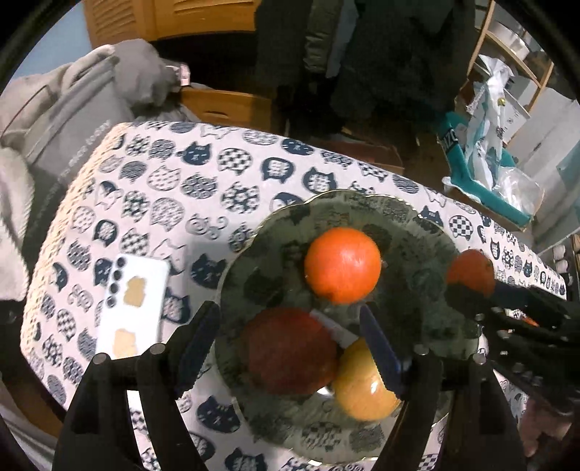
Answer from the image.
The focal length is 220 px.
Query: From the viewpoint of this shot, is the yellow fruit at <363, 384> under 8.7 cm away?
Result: No
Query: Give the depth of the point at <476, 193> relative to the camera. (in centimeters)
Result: 34.1 cm
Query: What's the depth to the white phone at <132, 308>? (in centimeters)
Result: 17.2 cm
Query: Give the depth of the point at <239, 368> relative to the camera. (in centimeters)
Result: 15.3 cm
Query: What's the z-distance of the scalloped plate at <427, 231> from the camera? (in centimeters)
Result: 19.6 cm
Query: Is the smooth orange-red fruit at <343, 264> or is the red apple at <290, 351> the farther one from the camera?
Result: The smooth orange-red fruit
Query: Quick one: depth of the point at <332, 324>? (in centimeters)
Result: 20.0 cm
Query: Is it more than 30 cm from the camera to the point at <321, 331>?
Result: No
